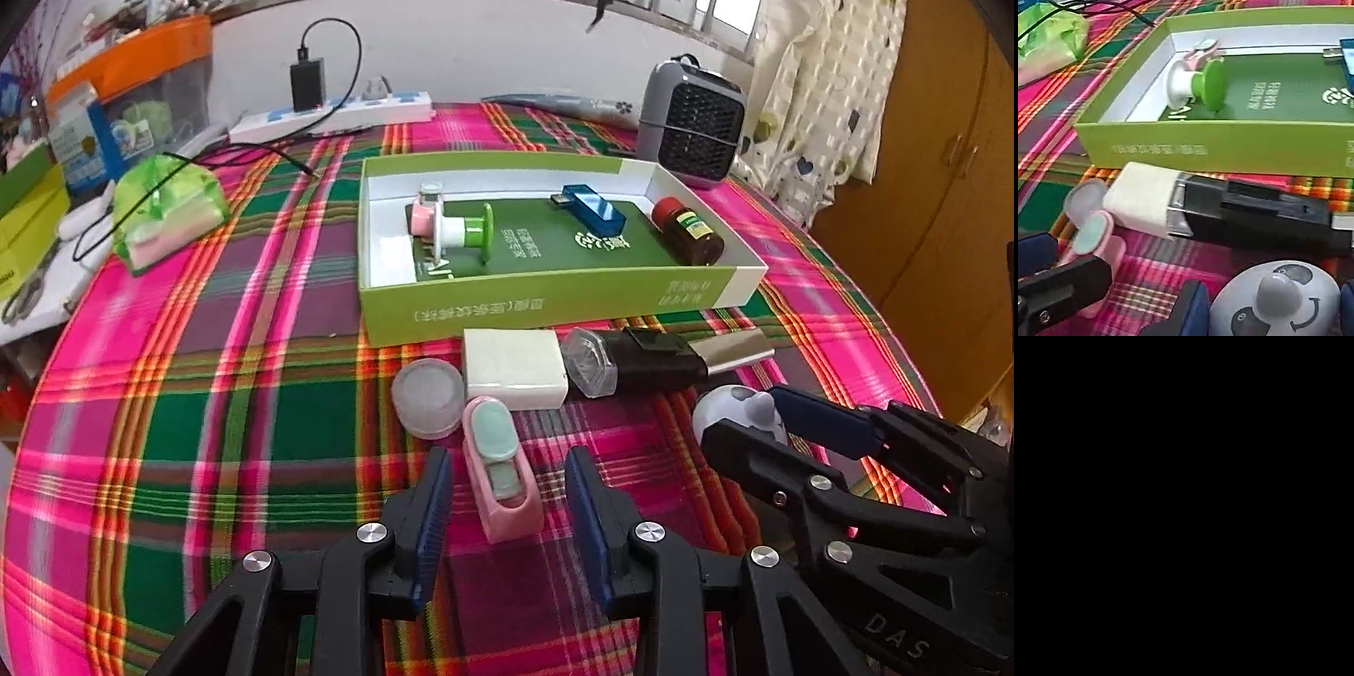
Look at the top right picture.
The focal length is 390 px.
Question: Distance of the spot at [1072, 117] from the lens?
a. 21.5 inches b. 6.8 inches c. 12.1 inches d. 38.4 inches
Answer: c.

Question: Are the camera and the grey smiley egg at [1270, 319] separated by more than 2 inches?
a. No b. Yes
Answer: b.

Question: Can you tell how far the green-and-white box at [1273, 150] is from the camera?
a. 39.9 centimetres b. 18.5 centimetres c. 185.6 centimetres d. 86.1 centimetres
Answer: b.

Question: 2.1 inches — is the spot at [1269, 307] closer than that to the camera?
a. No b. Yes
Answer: a.

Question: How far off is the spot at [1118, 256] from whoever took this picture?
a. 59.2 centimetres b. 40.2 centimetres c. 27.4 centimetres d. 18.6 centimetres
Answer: d.

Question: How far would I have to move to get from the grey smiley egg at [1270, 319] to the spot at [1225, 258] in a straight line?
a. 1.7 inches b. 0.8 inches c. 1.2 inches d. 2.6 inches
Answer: d.

